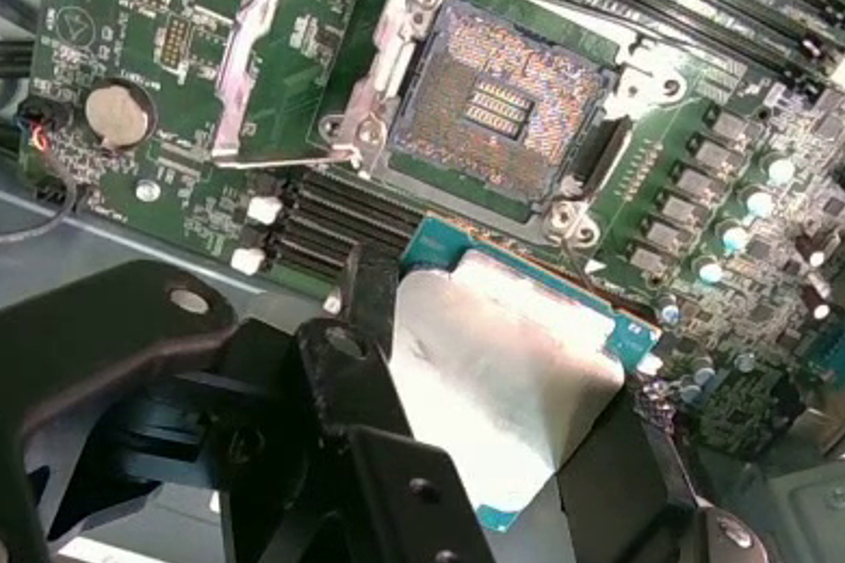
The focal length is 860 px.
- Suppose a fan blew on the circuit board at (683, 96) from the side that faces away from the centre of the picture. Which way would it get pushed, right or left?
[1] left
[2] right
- [1]
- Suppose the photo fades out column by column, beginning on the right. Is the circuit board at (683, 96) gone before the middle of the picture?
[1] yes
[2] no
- [1]
